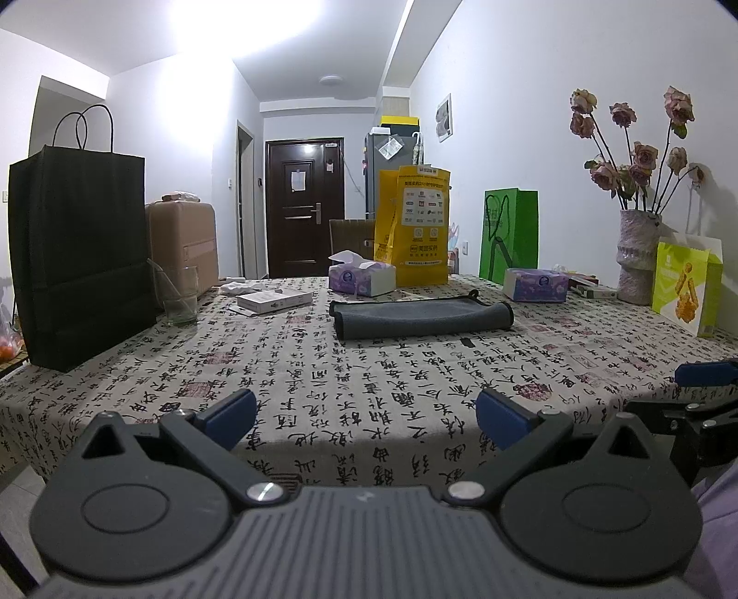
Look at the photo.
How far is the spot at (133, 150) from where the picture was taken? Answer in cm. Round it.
approximately 248 cm

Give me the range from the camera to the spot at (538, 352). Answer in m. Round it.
approximately 0.44 m

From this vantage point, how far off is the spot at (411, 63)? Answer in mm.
approximately 2908 mm

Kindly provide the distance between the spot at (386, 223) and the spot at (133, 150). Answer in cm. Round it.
approximately 307 cm

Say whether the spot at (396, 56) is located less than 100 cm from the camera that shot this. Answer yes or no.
no

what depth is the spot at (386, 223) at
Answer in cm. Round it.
approximately 89 cm

